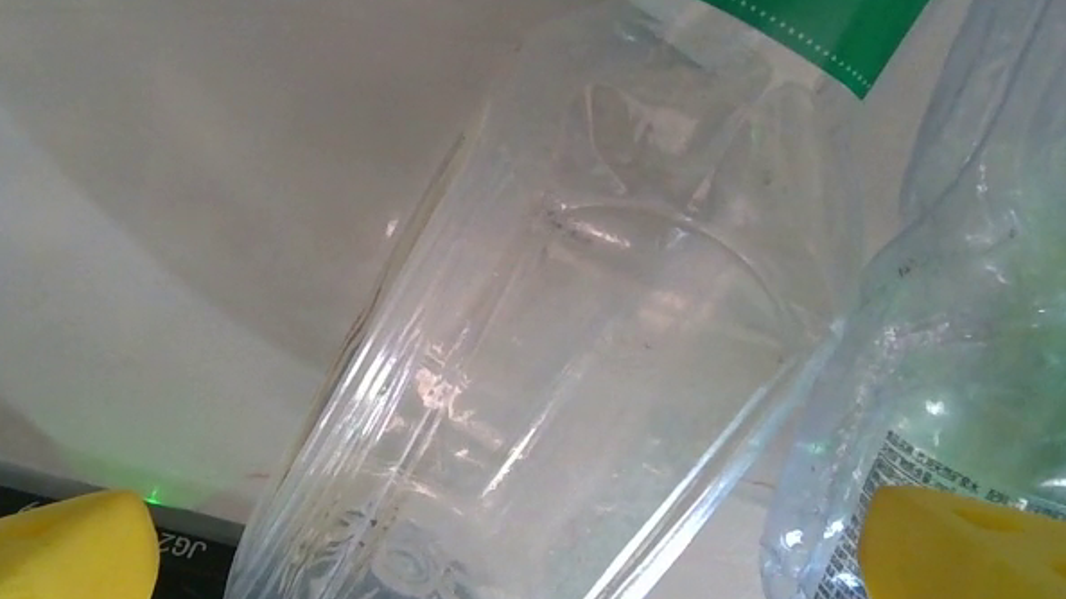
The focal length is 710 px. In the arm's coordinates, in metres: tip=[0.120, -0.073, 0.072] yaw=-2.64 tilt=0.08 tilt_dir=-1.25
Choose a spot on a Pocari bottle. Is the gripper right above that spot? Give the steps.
Pocari bottle: pixel (987, 277)
Spot straight below the gripper: (499, 329)
Error right in the picture ≈ 0.094 m
Error up in the picture ≈ 0.012 m
Picture right, in the arm's axes = (cos(yaw), sin(yaw)) = (cos(-2.64), sin(-2.64)) = (-0.877, -0.481)
Picture up, in the arm's axes = (-sin(yaw), cos(yaw)) = (0.481, -0.877)
Move = error right × picture right + error up × picture up = 0.094 × (-0.877, -0.481) + 0.012 × (0.481, -0.877) = (-0.077, -0.056) m
New position = tip + move = (0.120, -0.073) + (-0.077, -0.056) = (0.043, -0.129) m
Length of the move = √((-0.077)² + (-0.056)²) = 0.095 m
Lined up (within 0.02 m)? 0.095 ≥ 0.02, so no
